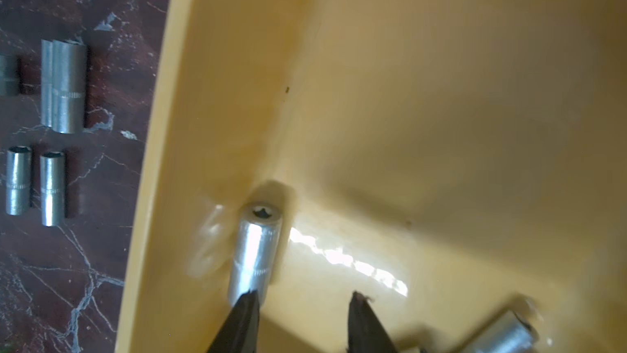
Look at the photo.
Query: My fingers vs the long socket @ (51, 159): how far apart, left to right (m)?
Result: Left 0.155 m.
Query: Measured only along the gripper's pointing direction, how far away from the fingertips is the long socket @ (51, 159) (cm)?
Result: About 8.6 cm.
